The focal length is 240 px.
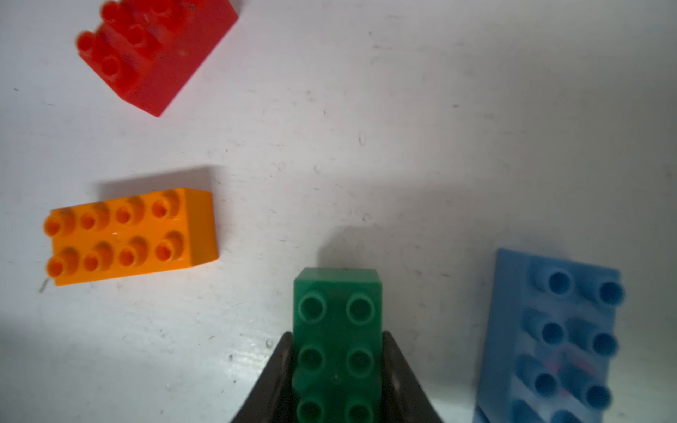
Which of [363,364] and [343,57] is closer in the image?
[363,364]

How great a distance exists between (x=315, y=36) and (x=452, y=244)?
0.11 m

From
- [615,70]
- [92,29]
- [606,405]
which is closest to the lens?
[606,405]

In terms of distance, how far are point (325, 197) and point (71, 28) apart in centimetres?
16.4

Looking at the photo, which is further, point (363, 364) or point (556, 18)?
point (556, 18)

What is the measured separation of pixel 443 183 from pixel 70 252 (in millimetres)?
164

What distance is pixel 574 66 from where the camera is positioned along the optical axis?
0.10m

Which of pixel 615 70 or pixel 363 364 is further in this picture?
pixel 615 70

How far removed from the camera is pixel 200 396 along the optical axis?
0.372ft

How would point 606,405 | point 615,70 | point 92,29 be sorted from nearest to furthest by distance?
1. point 606,405
2. point 615,70
3. point 92,29

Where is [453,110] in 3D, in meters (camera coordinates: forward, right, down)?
(0.109, 0.053, -0.042)

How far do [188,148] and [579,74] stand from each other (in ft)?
0.61

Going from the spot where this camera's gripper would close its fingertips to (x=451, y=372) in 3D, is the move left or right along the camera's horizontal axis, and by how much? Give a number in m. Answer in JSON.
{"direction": "right", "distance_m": 0.050}

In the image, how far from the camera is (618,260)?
0.10 meters

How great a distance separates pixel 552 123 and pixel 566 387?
97 mm

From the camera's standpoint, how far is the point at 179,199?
9.8 centimetres

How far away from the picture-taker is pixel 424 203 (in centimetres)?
10.8

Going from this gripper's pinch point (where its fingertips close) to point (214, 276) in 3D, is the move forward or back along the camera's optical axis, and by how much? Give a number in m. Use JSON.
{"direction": "forward", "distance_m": 0.020}

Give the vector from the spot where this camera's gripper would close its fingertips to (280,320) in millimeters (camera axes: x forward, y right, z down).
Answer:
(17, -27, -2)

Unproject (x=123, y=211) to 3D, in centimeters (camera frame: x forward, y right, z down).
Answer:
(10.0, -9.0, 0.1)

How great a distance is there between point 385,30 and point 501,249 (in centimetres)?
10.7

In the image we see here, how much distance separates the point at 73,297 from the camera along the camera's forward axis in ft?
0.40

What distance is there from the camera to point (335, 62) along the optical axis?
0.11 metres

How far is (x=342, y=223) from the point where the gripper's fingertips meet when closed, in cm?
4.7

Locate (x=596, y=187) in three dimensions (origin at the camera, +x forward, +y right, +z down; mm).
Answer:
(102, 112, -9)

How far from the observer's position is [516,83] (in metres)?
0.11

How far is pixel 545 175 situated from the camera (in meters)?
0.10
